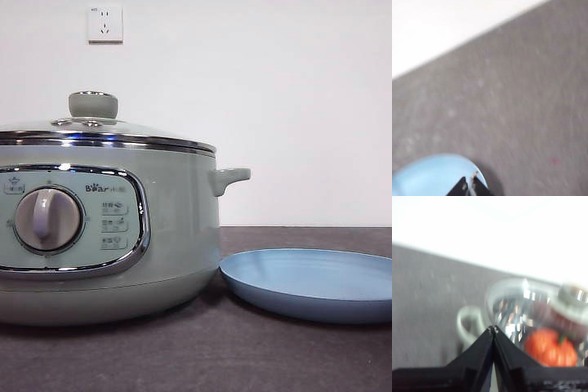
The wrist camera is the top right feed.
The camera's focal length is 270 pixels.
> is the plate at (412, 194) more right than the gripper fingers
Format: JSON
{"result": false}
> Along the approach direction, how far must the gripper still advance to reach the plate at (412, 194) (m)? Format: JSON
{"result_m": 0.201}
